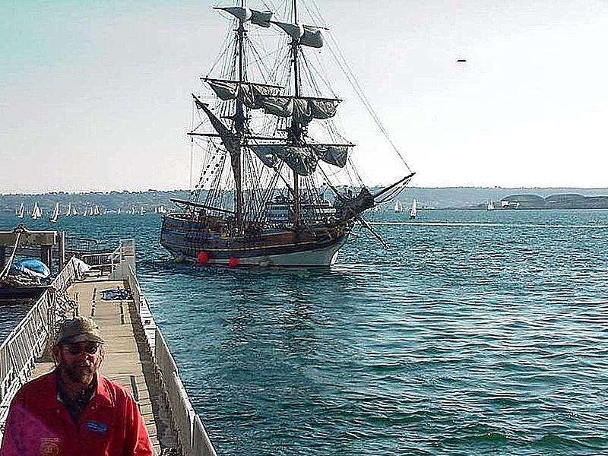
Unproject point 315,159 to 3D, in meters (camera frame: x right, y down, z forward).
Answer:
(1.03, -5.94, 69.31)

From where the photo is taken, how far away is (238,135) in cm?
7288

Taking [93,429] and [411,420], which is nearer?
[93,429]

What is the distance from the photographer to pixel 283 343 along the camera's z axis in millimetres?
29688

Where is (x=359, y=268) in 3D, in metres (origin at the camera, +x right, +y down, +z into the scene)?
(4.96, 3.61, 70.44)

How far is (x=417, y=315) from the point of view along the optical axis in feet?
126

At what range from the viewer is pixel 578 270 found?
68.7 m

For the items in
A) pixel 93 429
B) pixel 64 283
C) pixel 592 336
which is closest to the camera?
pixel 93 429

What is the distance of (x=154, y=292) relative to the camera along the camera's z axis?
49.2m

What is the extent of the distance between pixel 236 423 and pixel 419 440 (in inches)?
162

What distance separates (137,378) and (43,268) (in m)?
28.0

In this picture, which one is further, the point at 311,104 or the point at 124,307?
the point at 311,104

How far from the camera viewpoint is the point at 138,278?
59688 millimetres

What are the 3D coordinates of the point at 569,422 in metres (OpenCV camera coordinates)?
(6.15, 4.51, 18.36)

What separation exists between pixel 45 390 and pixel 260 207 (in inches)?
2691

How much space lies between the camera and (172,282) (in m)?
56.2

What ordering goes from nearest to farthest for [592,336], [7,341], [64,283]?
1. [7,341]
2. [64,283]
3. [592,336]

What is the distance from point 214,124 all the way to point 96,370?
6913cm

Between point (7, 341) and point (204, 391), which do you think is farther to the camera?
point (204, 391)

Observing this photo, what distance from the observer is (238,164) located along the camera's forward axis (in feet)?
243

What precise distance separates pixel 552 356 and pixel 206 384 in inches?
487

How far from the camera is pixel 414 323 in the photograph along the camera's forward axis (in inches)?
1395

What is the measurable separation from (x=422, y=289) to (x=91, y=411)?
158 ft
